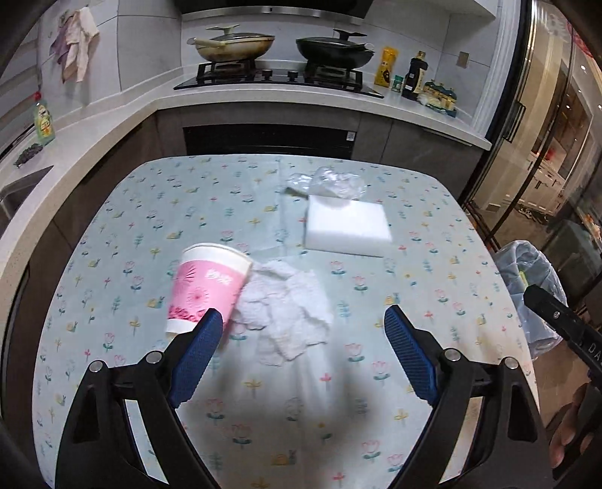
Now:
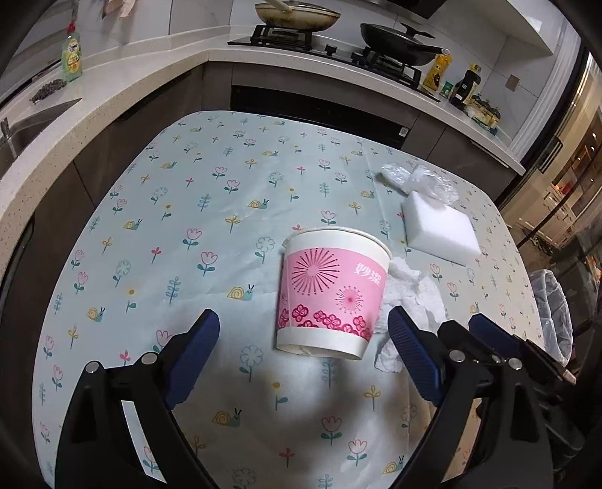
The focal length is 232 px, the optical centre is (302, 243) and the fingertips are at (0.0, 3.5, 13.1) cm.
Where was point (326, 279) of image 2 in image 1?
[184, 284]
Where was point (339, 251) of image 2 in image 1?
[198, 262]
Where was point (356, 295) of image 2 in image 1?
[202, 294]
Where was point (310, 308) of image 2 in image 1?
[174, 305]
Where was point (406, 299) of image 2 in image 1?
[270, 297]
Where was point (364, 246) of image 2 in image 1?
[220, 255]
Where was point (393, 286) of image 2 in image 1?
[257, 286]
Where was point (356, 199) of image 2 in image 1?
[258, 215]
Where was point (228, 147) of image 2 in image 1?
[161, 191]
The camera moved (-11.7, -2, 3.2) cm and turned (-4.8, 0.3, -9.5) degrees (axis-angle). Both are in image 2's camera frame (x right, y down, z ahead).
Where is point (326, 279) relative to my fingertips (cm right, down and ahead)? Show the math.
Match in image 1: (184, 284)
Lens distortion: too large to triangulate
Estimated depth ≈ 14.5 cm
Right of the camera = (x - centre x) × depth / focal length = (326 - 302) × 14.5 / 232 = 1.5 cm
Down from the camera = (y - centre y) × depth / focal length = (279 - 243) × 14.5 / 232 = 2.2 cm
Offset = (right, down, depth) - fingertips = (1.5, 2.2, 14.5) - (0.0, 3.5, 13.1) = (1.5, -1.3, 1.4) cm
If I closed now, would that point be between the fingertips? no
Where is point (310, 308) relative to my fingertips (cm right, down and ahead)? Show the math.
Match in image 1: (174, 305)
Lens distortion: too large to triangulate
Estimated depth ≈ 13.7 cm
Right of the camera = (x - centre x) × depth / focal length = (310 - 302) × 13.7 / 232 = 0.5 cm
Down from the camera = (y - centre y) × depth / focal length = (308 - 243) × 13.7 / 232 = 3.8 cm
Offset = (right, down, depth) - fingertips = (0.5, 3.8, 13.7) - (0.0, 3.5, 13.1) = (0.5, 0.3, 0.6) cm
If I closed now, would that point be between the fingertips? maybe
